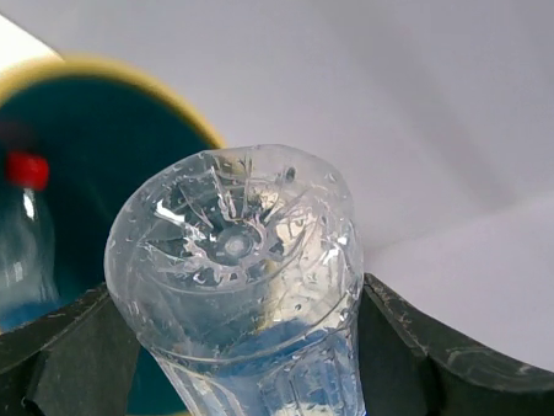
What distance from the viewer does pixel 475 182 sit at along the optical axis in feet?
3.08

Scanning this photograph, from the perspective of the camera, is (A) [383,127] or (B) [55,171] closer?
(B) [55,171]

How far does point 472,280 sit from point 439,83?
45.1 cm

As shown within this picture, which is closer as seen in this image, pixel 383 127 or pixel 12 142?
pixel 12 142

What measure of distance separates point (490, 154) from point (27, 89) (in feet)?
2.58

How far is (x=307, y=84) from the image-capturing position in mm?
718

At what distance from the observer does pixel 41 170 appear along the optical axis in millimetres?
378

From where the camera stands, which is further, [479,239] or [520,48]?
[479,239]

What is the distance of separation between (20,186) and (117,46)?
0.34m

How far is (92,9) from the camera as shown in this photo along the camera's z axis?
603mm

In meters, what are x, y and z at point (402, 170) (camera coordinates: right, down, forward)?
(0.231, -0.069, 0.899)

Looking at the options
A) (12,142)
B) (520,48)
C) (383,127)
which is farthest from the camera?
(383,127)

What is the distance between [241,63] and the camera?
0.68 m

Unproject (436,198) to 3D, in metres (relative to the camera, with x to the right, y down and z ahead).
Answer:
(0.322, -0.018, 0.983)

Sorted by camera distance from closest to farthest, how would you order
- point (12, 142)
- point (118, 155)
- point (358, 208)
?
point (12, 142), point (118, 155), point (358, 208)

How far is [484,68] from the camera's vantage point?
0.70m

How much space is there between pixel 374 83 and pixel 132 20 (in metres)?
0.35

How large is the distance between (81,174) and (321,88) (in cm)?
41.2

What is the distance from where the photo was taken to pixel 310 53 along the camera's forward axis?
672 mm

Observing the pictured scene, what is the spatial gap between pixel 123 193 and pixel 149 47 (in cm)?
29.9

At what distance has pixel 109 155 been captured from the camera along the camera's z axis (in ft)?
1.35

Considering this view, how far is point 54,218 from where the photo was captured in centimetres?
44.7

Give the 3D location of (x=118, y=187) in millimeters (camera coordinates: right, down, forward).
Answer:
(-144, -18, 435)
